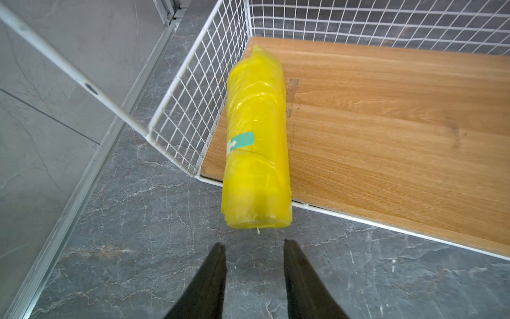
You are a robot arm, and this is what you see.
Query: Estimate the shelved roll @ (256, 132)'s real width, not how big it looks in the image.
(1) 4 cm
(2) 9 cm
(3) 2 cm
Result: (1)
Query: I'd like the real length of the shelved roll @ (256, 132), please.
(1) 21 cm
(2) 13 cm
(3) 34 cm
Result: (2)
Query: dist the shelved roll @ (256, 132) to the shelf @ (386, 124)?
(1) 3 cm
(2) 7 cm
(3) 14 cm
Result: (3)
